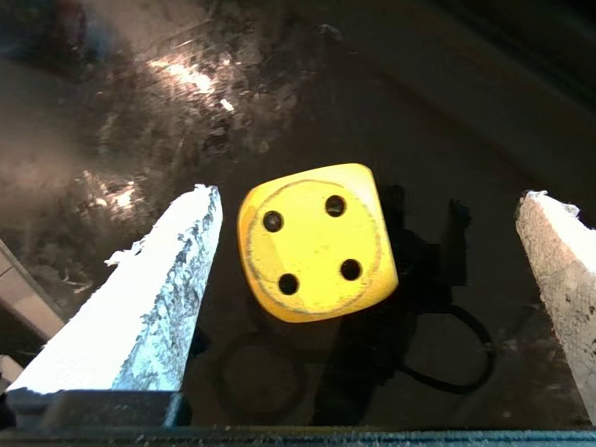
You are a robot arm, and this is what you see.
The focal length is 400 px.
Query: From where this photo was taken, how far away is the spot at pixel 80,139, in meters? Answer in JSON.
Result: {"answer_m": 0.211}
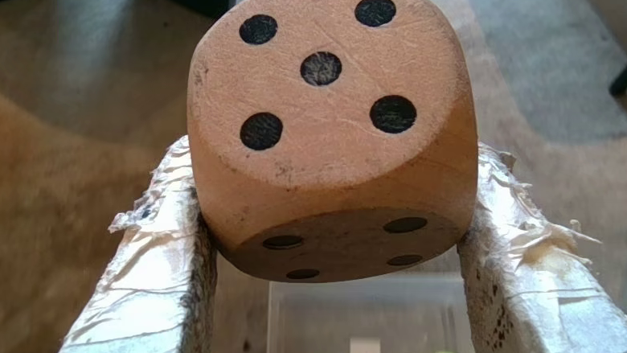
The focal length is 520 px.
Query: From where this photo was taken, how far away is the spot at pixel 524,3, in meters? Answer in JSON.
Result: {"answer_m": 1.037}
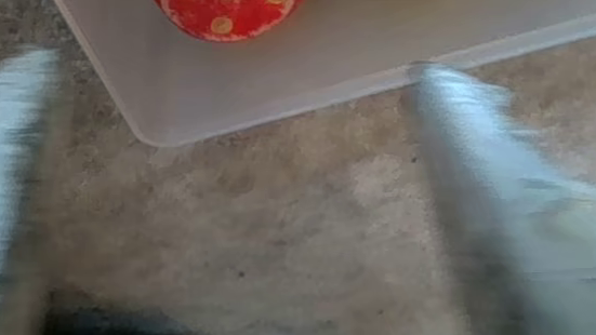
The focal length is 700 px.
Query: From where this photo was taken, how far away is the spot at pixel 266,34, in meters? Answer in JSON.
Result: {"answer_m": 0.259}
